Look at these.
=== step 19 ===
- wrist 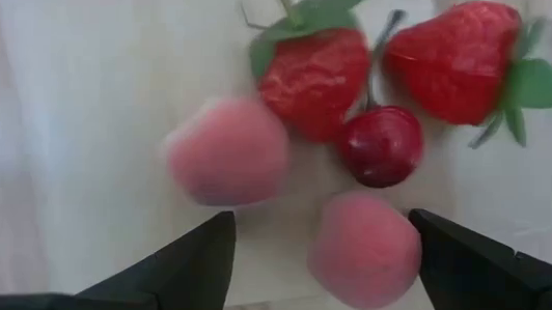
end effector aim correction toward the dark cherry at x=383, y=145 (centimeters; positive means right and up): [1, 3]
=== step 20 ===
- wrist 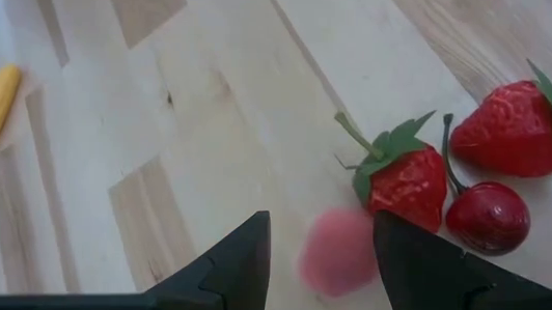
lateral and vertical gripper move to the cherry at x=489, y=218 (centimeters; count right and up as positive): [5, 0]
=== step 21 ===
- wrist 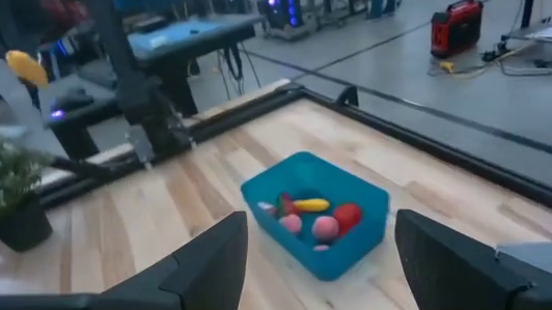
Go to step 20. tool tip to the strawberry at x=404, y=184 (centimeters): 3
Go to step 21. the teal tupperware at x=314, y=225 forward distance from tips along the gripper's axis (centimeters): 30
